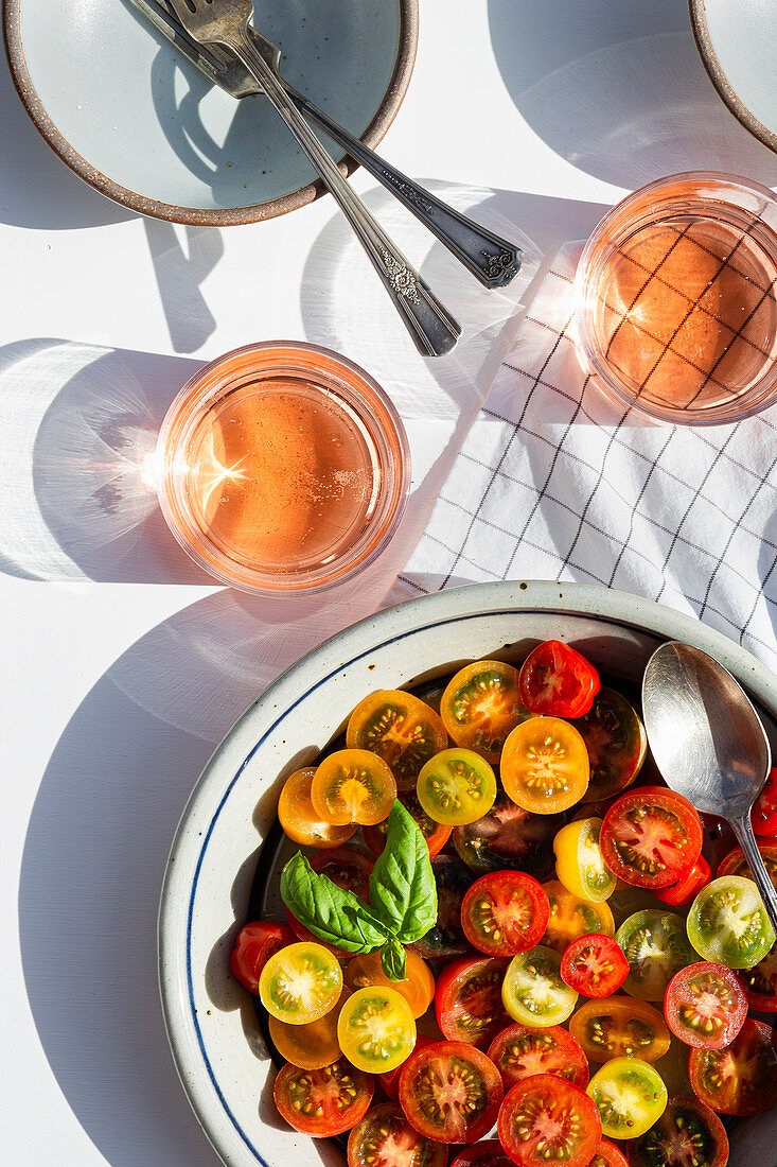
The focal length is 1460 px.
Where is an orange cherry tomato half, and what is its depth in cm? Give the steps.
Location: (396, 732)
Opposite edges: (357, 704), (433, 756)
Span in the image = √((433 − 357)² + (756 − 704)²) = 92 px
True span ≈ 3.1 cm
Distance = focal length × true span / span in the image = 1460 × 3.1 / 92 = 49.2 cm
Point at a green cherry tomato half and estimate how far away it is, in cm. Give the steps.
Location: (653, 952)
Opposite edges: (647, 1000), (659, 909)
Span in the image = √((659 − 647)² + (1000 − 909)²) = 92 px
True span ≈ 3.1 cm
Distance = focal length × true span / span in the image = 1460 × 3.1 / 92 = 49.2 cm
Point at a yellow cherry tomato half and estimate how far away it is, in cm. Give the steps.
Location: (545, 766)
Opposite edges: (542, 718), (548, 814)
Span in the image = √((548 − 542)² + (814 − 718)²) = 96 px
True span ≈ 3.2 cm
Distance = focal length × true span / span in the image = 1460 × 3.2 / 96 = 48.7 cm
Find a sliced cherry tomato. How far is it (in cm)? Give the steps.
Location: (613, 745)
Opposite edges: (610, 797), (613, 689)
Span in the image = √((613 − 610)² + (797 − 689)²) = 108 px
True span ≈ 3.8 cm
Distance = focal length × true span / span in the image = 1460 × 3.8 / 108 = 51.4 cm
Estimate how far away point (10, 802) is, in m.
0.525
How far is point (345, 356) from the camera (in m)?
0.522
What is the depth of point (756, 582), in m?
0.530
